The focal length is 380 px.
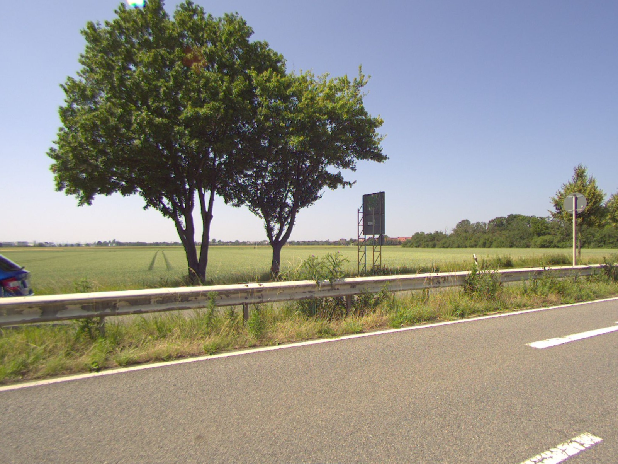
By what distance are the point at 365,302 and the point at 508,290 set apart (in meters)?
4.16

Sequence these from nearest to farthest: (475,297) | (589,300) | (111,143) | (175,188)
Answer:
1. (475,297)
2. (589,300)
3. (175,188)
4. (111,143)

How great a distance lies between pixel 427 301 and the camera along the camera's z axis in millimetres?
7225

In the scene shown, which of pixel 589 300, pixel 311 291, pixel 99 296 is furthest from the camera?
pixel 589 300

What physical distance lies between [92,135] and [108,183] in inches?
94.8

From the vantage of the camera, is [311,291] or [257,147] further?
[257,147]

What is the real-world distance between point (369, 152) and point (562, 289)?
12845 millimetres

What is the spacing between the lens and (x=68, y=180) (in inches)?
629

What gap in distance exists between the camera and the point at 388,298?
7.48m

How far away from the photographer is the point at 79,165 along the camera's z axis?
54.7 ft

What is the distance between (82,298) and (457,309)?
20.6ft

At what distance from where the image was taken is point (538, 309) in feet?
25.7

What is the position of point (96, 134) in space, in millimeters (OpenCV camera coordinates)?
(-8890, -3919, 16259)

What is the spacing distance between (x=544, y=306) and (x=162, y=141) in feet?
53.4

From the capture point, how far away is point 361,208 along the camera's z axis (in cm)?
2240

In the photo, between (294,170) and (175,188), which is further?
(294,170)

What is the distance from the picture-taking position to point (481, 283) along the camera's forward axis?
8.22 m

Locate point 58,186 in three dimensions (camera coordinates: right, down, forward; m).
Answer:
(-10.35, -1.79, 16.09)

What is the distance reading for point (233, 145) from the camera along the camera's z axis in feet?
55.7

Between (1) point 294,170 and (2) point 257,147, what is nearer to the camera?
(2) point 257,147

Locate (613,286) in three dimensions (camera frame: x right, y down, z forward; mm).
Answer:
(8746, 1501, 10650)

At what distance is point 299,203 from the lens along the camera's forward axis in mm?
21846

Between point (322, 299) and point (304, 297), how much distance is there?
317 millimetres
